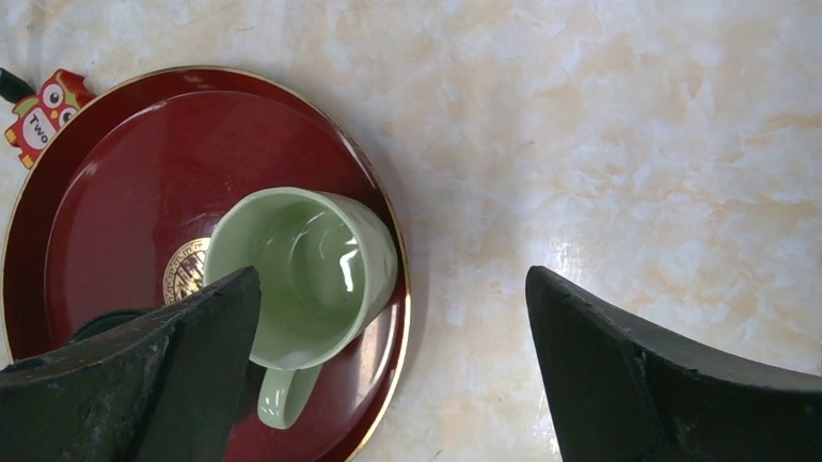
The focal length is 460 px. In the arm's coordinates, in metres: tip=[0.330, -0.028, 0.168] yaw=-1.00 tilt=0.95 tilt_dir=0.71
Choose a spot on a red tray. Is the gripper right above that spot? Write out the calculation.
Red tray: pixel (199, 134)
Where the gripper would land: (441, 259)
Offset right in the image ≈ -0.172 m
Offset up in the image ≈ 0.087 m
Image right, in the arm's axes = (cos(yaw), sin(yaw)) = (cos(-1.00), sin(-1.00)) = (0.540, -0.841)
Image up, in the arm's axes = (-sin(yaw), cos(yaw)) = (0.841, 0.540)
Move = offset right * image right + offset up * image up = -0.172 * (0.540, -0.841) + 0.087 * (0.841, 0.540) = (-0.020, 0.192) m
Goal = tip + move = (0.330, -0.028) + (-0.020, 0.192) = (0.310, 0.164) m
Distance to move = sqrt((-0.020)^2 + 0.192^2) = 0.193 m
Lined up (within 0.02 m)? 0.193 >= 0.02, so no
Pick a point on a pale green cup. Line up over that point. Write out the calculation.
Pale green cup: pixel (305, 235)
Where the gripper would land: (441, 259)
Offset right in the image ≈ -0.087 m
Offset up in the image ≈ 0.016 m
Image right, in the arm's axes = (cos(yaw), sin(yaw)) = (cos(-1.00), sin(-1.00)) = (0.540, -0.841)
Image up, in the arm's axes = (-sin(yaw), cos(yaw)) = (0.841, 0.540)
Move = offset right * image right + offset up * image up = -0.087 * (0.540, -0.841) + 0.016 * (0.841, 0.540) = (-0.034, 0.082) m
Goal = tip + move = (0.330, -0.028) + (-0.034, 0.082) = (0.296, 0.054) m
Distance to move = sqrt((-0.034)^2 + 0.082^2) = 0.089 m
Already lined up (within 0.02 m)? 0.089 >= 0.02, so no
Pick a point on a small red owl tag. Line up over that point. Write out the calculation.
Small red owl tag: pixel (44, 110)
Where the gripper would land: (441, 259)
Offset right in the image ≈ -0.290 m
Offset up in the image ≈ 0.107 m
Image right, in the arm's axes = (cos(yaw), sin(yaw)) = (cos(-1.00), sin(-1.00)) = (0.540, -0.841)
Image up, in the arm's axes = (-sin(yaw), cos(yaw)) = (0.841, 0.540)
Move = offset right * image right + offset up * image up = -0.290 * (0.540, -0.841) + 0.107 * (0.841, 0.540) = (-0.067, 0.302) m
Goal = tip + move = (0.330, -0.028) + (-0.067, 0.302) = (0.263, 0.274) m
Distance to move = sqrt((-0.067)^2 + 0.302^2) = 0.309 m
Already lined up (within 0.02 m)? 0.309 >= 0.02, so no
